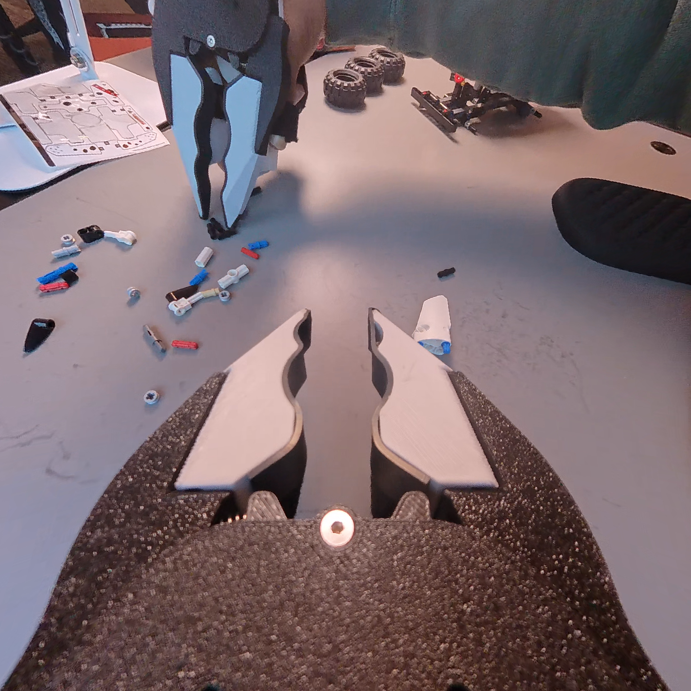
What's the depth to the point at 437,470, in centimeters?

6.6

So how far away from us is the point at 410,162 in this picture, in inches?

13.2

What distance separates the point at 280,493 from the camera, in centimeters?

7.4

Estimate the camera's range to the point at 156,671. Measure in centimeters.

3.8

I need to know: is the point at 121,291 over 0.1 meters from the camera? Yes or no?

yes

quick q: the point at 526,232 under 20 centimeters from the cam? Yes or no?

no

